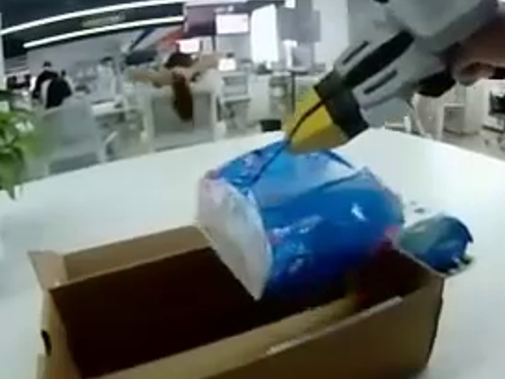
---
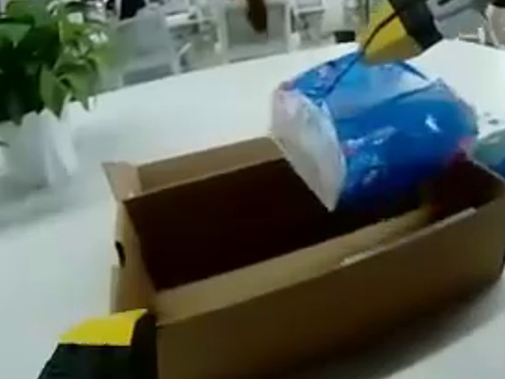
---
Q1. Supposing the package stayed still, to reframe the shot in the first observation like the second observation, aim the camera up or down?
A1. down

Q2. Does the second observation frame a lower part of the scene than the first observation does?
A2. yes

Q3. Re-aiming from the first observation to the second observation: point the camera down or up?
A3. down

